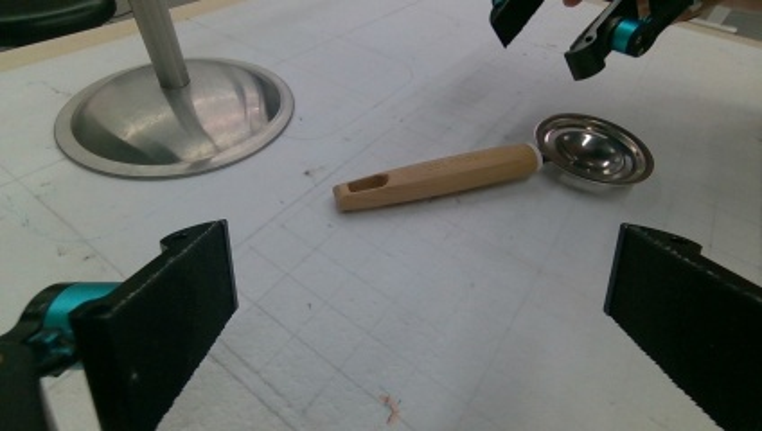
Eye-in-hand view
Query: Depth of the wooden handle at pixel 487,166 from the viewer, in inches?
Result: The wooden handle at pixel 487,166 sits 8.9 in from the camera.
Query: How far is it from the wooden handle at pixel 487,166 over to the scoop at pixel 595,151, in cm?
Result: The vector from the wooden handle at pixel 487,166 to the scoop at pixel 595,151 has a length of 9.0 cm.
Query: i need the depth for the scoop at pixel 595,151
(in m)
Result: From the lens, the scoop at pixel 595,151 is about 0.260 m away.
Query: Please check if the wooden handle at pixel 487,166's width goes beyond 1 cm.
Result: Yes
